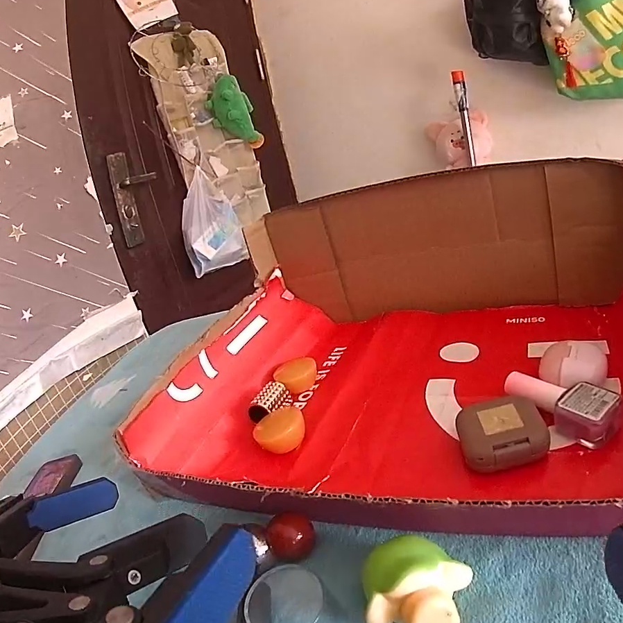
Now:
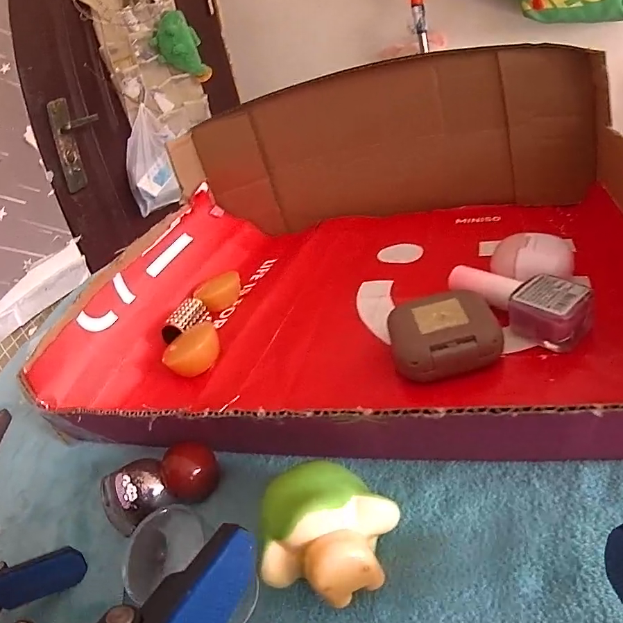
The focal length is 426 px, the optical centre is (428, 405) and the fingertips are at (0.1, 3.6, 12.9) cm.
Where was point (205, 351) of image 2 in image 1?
[294, 433]
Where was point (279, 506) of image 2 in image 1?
[384, 568]
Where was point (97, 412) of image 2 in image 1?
[205, 481]
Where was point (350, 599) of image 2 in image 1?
out of view
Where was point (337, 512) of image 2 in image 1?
[429, 574]
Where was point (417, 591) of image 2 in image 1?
out of view
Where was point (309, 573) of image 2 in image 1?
[406, 618]
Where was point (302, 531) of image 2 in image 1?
[403, 586]
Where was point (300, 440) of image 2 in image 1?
[386, 516]
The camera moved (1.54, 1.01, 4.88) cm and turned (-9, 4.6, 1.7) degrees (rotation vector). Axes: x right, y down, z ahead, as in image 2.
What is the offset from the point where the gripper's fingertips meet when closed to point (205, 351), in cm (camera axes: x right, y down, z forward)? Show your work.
Match in image 1: (294, 433)
Lens distortion: too large to triangulate
Estimated depth ≈ 21.5 cm
Right of the camera ≈ -12.6 cm
Down from the camera ≈ -3.1 cm
From the fingertips = (right, down, depth) − fingertips = (-12.6, -3.1, 21.5) − (0.1, 3.6, 12.9) = (-12.7, -6.7, 8.6) cm
Is that point where the fingertips would close? no
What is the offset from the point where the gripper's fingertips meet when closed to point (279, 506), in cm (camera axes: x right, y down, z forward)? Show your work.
Match in image 1: (384, 568)
Lens distortion: too large to triangulate
Estimated depth ≈ 12.0 cm
Right of the camera ≈ -4.5 cm
Down from the camera ≈ 3.0 cm
From the fingertips = (right, down, depth) − fingertips = (-4.5, 3.0, 12.0) − (0.1, 3.6, 12.9) = (-4.6, -0.6, -0.9) cm
Is that point where the fingertips would close? maybe
